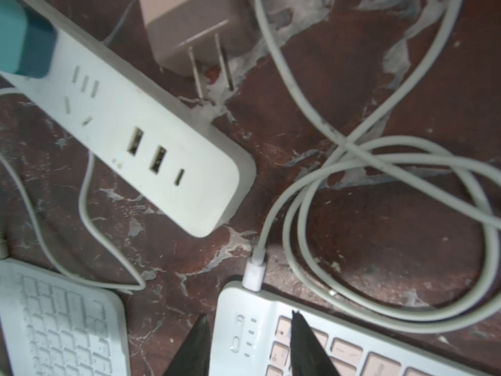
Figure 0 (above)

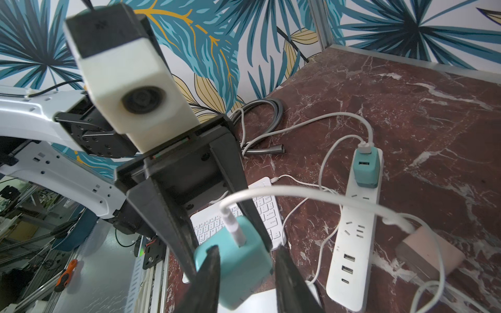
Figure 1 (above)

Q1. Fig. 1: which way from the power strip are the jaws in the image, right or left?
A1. Left

